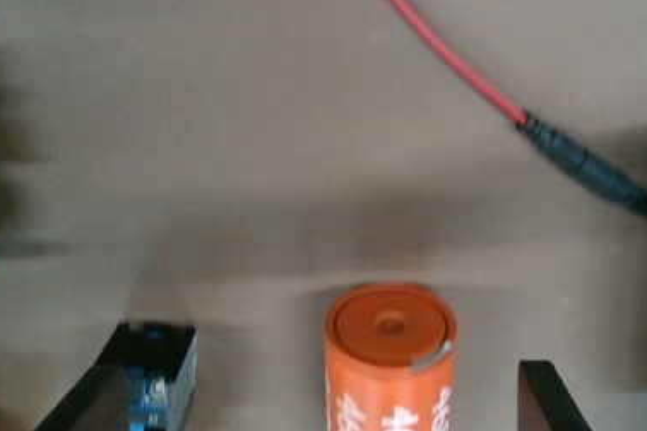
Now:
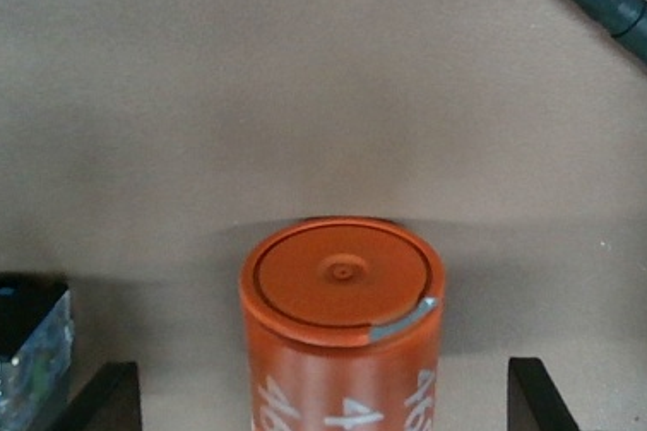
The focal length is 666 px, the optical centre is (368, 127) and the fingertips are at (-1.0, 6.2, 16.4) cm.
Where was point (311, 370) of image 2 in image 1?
[373, 389]
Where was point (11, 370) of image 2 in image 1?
[173, 389]
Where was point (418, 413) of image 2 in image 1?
[440, 417]
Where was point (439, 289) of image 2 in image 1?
[454, 336]
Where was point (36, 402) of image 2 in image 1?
[181, 411]
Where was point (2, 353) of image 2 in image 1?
[168, 378]
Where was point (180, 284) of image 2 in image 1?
[271, 329]
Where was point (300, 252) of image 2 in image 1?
[361, 310]
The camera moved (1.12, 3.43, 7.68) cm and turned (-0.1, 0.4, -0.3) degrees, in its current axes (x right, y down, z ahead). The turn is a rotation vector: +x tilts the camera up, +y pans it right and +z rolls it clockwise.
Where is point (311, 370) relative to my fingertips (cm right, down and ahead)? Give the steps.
Same point in image 1: (373, 389)
Lens distortion: small
Without the rotation = (373, 389) rotated by (0.1, -0.4, 0.3) degrees = (367, 388)
Shift in x = 367 - 311 = 56 px
Pixels from centre = 367 - 368 = -1 px
Depth = (focal length * move right - pixels from centre * move ahead) / shift = (666 * 1.12 - (-1) * 7.68) / 56 = (745.92 - (-7.68)) / 56 = 753.6 / 56 = 13.5 cm
Right of the camera = (x - centre x) * depth / focal length = (311 - 368) * 13.5 / 666 = -1.2 cm
Down from the camera = (y - centre y) * depth / focal length = (370 - 127) * 13.5 / 666 = 4.9 cm
Offset = (right, down, depth) - fingertips = (-1.2, 4.9, 13.5) - (-1.0, 6.2, 16.4) = (-0.2, -1.3, -2.9) cm
Between the fingers? maybe
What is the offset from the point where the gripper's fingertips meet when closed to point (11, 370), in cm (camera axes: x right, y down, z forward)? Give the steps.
Same point in image 1: (173, 389)
Lens distortion: small
Without the rotation = (173, 389) rotated by (0.1, -0.4, 0.3) degrees = (167, 387)
Shift in x = 167 - 11 = 156 px
Pixels from centre = 167 - 368 = -201 px
Depth = (focal length * move right - pixels from centre * move ahead) / shift = (666 * 1.12 - (-201) * 7.68) / 156 = (745.92 - (-1543.68)) / 156 = 2289.6 / 156 = 14.7 cm
Right of the camera = (x - centre x) * depth / focal length = (11 - 368) * 14.7 / 666 = -7.9 cm
Down from the camera = (y - centre y) * depth / focal length = (370 - 127) * 14.7 / 666 = 5.4 cm
Offset = (right, down, depth) - fingertips = (-7.9, 5.4, 14.7) - (-1.0, 6.2, 16.4) = (-6.9, -0.8, -1.7) cm
Between the fingers? no
